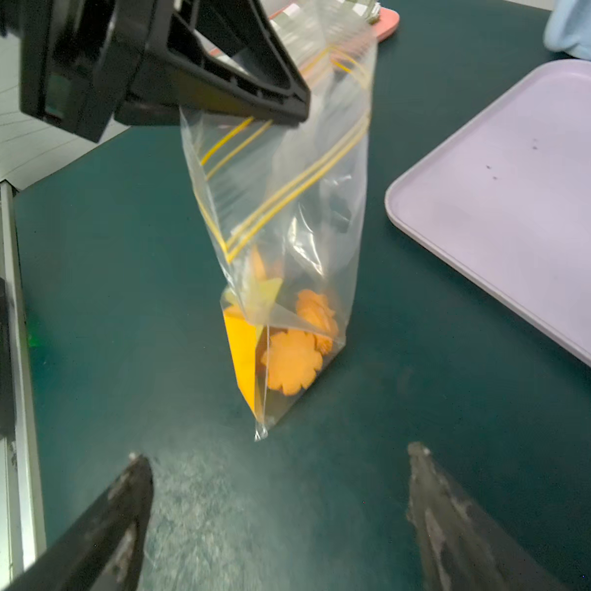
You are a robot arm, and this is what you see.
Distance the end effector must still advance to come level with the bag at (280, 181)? 8.1 centimeters
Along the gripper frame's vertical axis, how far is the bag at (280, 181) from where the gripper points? 6.3 centimeters up
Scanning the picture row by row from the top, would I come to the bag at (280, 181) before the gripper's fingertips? yes
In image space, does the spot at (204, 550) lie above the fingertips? no
